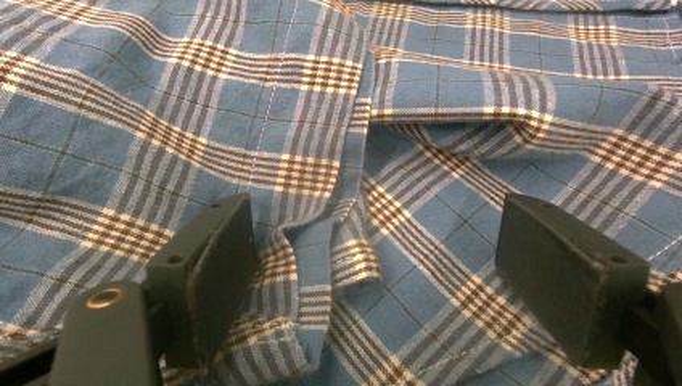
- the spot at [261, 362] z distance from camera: 8.0 centimeters
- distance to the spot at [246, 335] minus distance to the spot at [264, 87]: -3.5 centimeters
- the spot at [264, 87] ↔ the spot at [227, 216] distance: 5.6 centimeters
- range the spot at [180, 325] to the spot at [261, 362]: 2.6 centimeters
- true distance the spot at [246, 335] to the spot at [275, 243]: 2.6 centimeters
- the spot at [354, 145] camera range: 11.1 centimeters
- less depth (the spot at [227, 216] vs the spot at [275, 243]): The spot at [227, 216]
